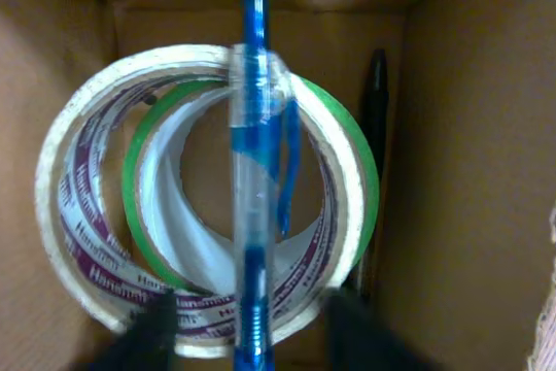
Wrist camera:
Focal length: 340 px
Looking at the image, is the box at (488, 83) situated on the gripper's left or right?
right
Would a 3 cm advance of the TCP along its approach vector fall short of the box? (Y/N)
N
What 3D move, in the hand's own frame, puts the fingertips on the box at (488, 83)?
right 6.1 cm, up 5.8 cm and forward 1.9 cm
